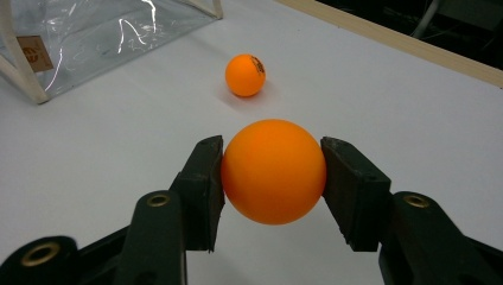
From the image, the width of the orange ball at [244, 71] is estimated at 3.7 centimetres.
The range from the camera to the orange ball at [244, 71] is 23.6 centimetres.
